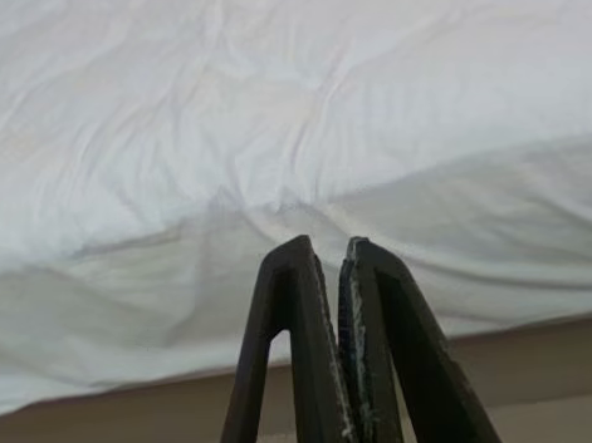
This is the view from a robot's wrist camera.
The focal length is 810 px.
How much is the distance from the spot at pixel (58, 38) to the spot at pixel (429, 153)?
1: 64 cm
2: 192 cm
3: 111 cm
1
Tell me which of the spot at pixel (42, 437) and the spot at pixel (367, 33) sits nearer to the lens.
1: the spot at pixel (42, 437)
2: the spot at pixel (367, 33)
2
The spot at pixel (42, 437) and the spot at pixel (508, 382): distance?
1: 42 cm
2: 22 cm
3: 83 cm
3
What's the range from the camera to the spot at pixel (429, 153)?
1: 44 cm
2: 77 cm
3: 135 cm
4: 25 cm
2
For this image, determine the depth of the spot at pixel (508, 382).
1: 119 cm
2: 234 cm
3: 60 cm
4: 31 cm
1
